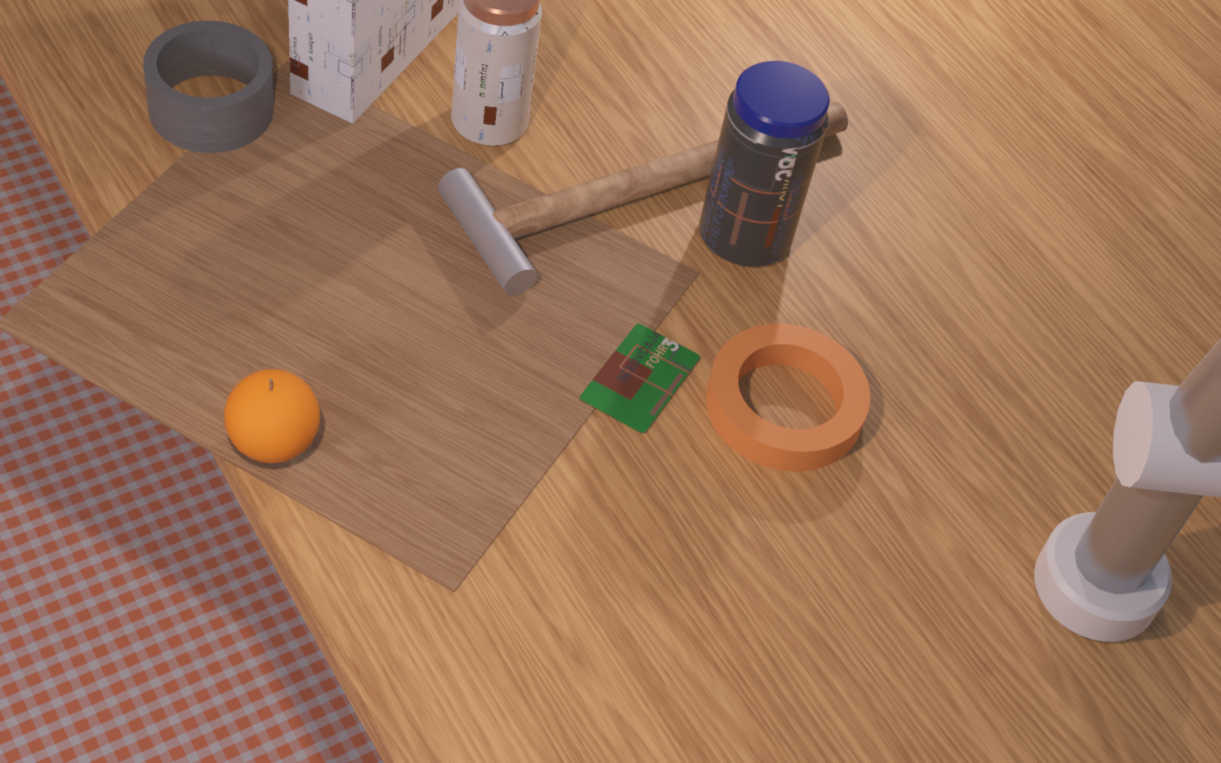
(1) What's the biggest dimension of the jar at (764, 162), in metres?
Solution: 0.16
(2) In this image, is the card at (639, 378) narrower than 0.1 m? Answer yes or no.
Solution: Yes.
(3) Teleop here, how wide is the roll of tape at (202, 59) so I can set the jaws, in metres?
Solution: 0.09
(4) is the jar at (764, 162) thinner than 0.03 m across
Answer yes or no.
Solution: No.
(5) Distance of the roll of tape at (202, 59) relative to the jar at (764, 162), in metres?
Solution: 0.46
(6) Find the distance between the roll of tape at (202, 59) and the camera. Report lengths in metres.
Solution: 1.41
